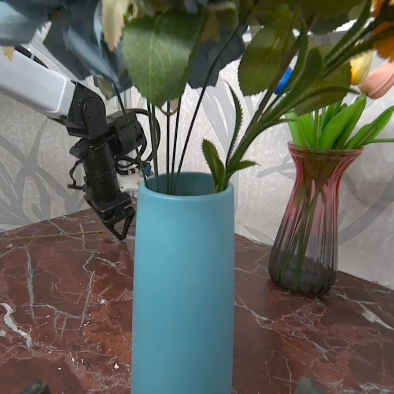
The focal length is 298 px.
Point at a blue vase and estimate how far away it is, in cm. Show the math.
Location: (182, 315)
Endpoints: (132, 308), (234, 310)
Span in pixels = √((234 − 132)² + (310 − 308)²) = 102 px
Real span ≈ 8.3 cm
Distance = focal length × real span / span in pixels = 298 × 8.3 / 102 = 24.2 cm
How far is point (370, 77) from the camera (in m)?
0.380
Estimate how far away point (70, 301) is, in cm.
45.4
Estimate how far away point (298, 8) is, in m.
0.142
